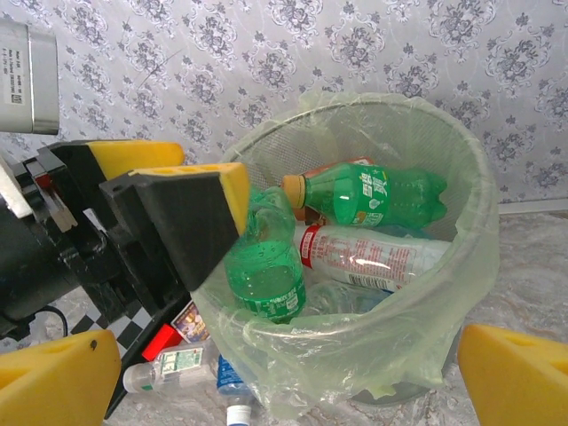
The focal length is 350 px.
Query: Suppose the gripper grabbed at its current spot and missed the green bottle at x=351, y=194; from the camera's view, was the miss to the left or right of the green bottle at x=351, y=194?
Result: left
Query: Would a small leftward step of the gripper, as seen by the wrist camera, shrink its side-to-side gap to the green bottle at x=351, y=194?
Result: no
